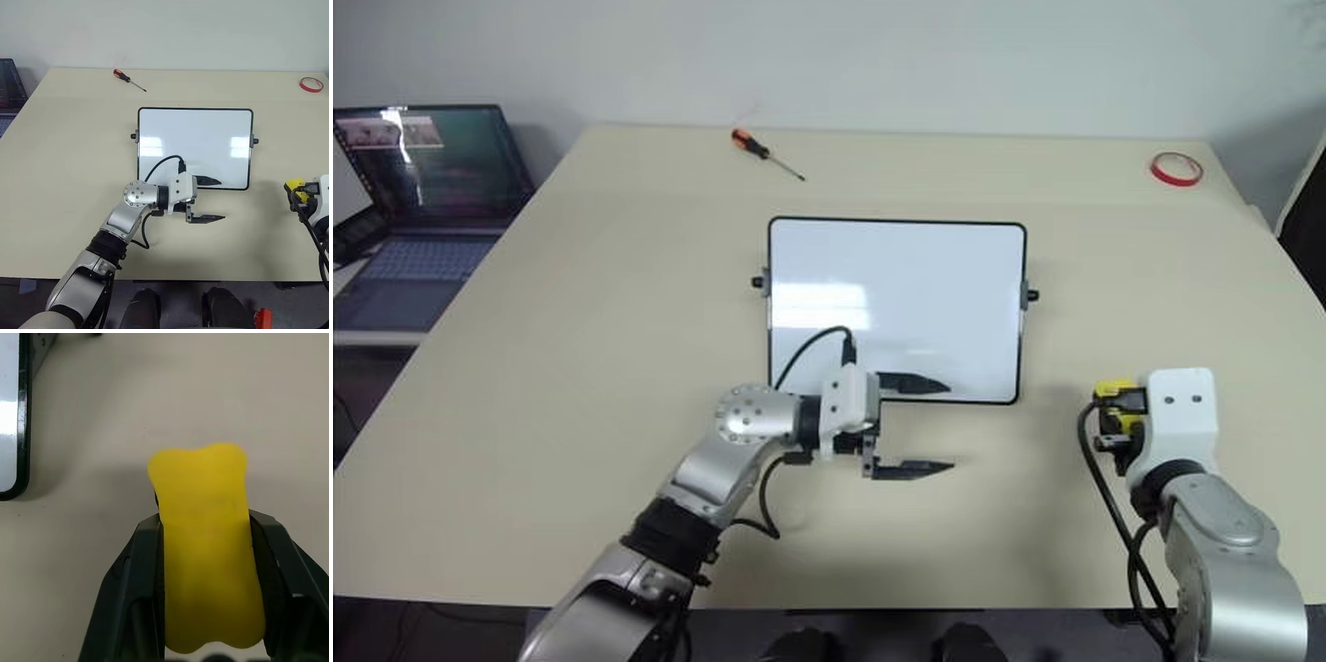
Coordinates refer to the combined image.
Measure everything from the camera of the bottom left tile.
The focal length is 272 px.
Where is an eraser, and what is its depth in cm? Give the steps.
Location: (208, 553)
Opposite edges: (196, 449), (216, 640)
Apparent size = sqrt((216 - 196)^2 + (640 - 449)^2) = 192 px
Actual size: about 6.3 cm
Distance = focal length * actual size / apparent size = 272 * 6.3 / 192 = 8.9 cm
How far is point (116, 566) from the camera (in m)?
0.068
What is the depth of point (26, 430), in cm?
14.3
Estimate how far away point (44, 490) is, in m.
0.156
